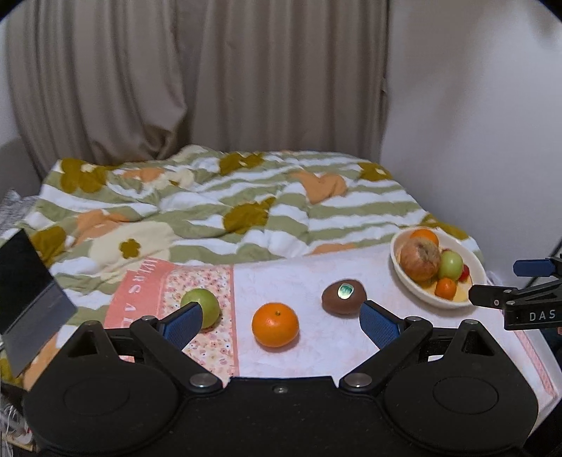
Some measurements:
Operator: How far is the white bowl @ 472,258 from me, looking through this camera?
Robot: 40.9 centimeters
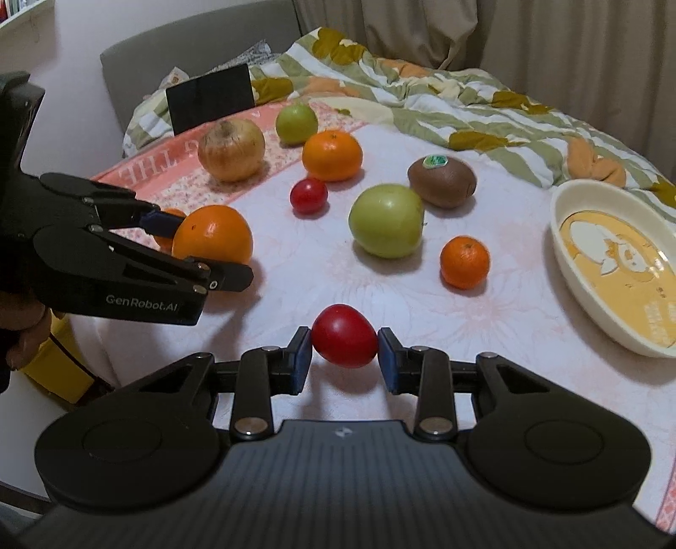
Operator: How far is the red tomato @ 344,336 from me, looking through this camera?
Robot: 13.1 centimeters
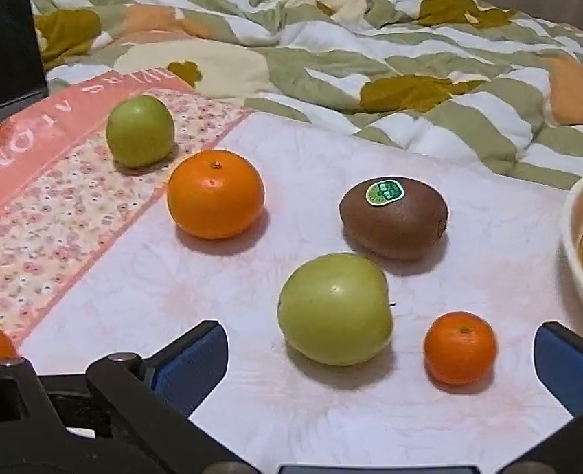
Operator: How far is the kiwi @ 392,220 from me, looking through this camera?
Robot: 27.5 centimeters
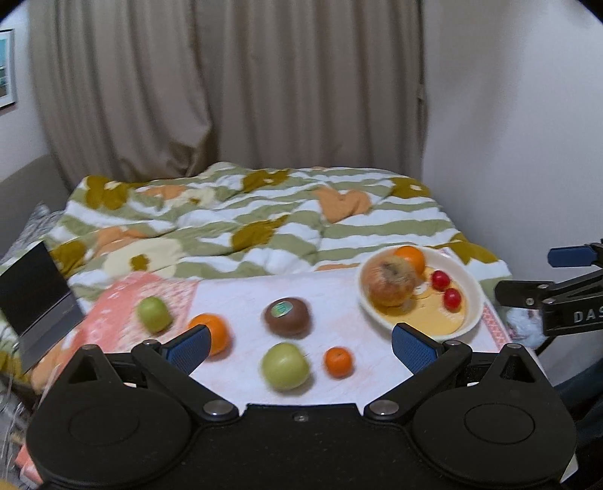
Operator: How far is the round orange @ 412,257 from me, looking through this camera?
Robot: 40.8 centimeters
